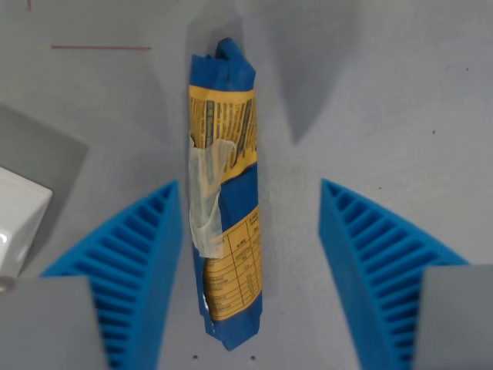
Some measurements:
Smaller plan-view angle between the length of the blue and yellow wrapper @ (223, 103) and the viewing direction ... 0°
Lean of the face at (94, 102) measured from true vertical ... 90°
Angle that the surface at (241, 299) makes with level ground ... 37°
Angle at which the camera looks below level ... 65°
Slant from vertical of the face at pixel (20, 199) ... 1°
